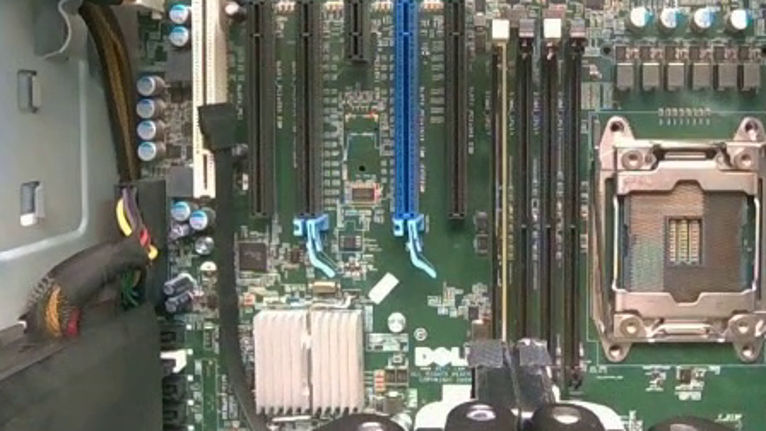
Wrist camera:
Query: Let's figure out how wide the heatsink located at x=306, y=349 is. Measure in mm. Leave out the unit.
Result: 44
